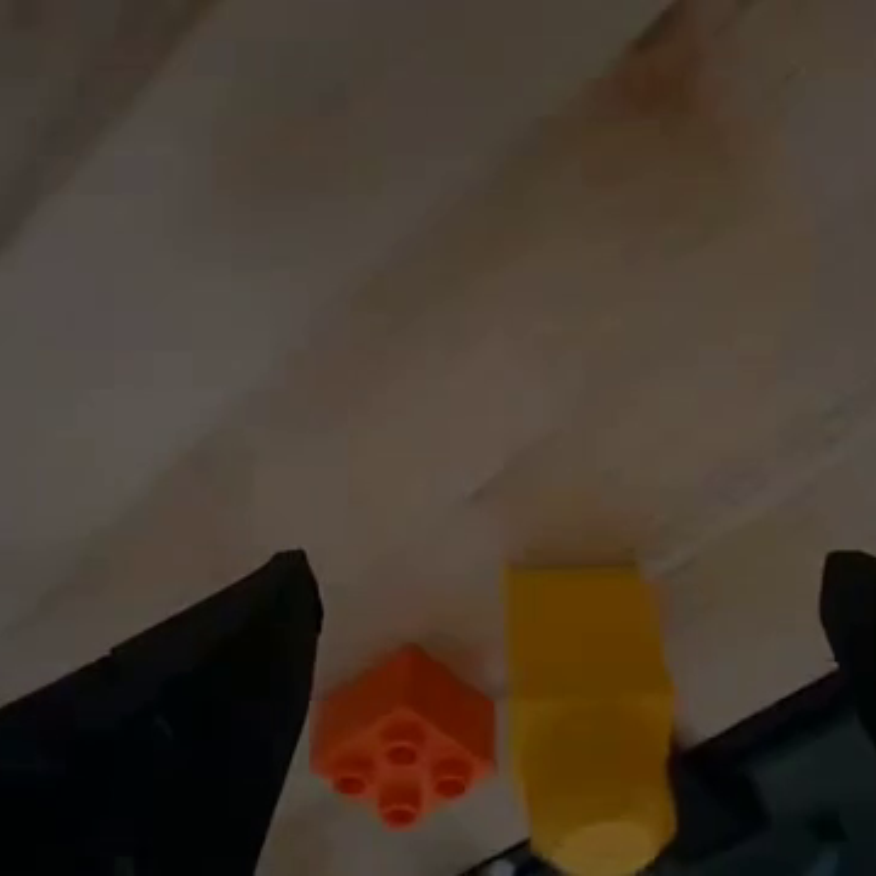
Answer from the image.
Which direction, left or right, would a camera pan that heads away from the yellow block @ (587,704)?
left
Moving the yellow block @ (587,704) only sideways to close the gap with the small orange block @ (407,736), does it go left or right?
left
